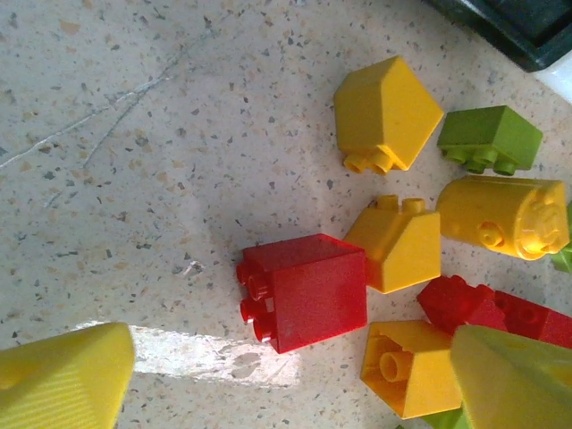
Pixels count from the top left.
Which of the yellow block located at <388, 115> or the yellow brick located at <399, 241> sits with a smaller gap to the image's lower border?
The yellow brick.

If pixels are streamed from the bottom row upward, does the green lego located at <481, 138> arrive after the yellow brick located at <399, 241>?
Yes.

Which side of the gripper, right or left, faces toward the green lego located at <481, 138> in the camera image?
Right.

